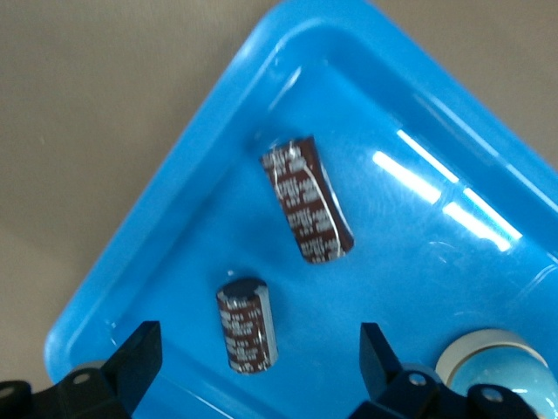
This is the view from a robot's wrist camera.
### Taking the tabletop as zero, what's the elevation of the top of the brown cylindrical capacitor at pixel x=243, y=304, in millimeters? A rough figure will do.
31 mm

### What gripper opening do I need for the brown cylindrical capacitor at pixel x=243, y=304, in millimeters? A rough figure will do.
26 mm

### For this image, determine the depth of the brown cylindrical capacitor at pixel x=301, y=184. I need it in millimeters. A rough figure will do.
160 mm

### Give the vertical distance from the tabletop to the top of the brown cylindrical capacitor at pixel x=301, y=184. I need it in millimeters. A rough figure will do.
31 mm

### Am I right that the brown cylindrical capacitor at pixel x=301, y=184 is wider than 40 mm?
no

